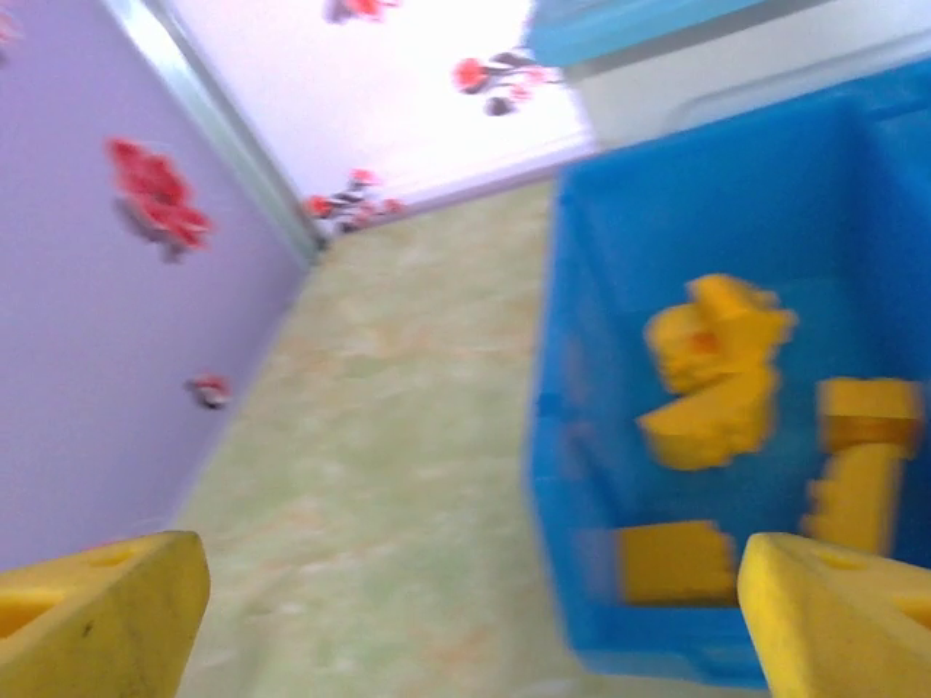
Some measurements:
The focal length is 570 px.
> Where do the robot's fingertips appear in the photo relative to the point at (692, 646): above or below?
above
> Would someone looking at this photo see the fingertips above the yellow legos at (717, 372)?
no
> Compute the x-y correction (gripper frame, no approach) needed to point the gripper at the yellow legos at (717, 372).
right by 11.9 cm and down by 7.4 cm
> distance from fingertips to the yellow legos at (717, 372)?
22.2 cm
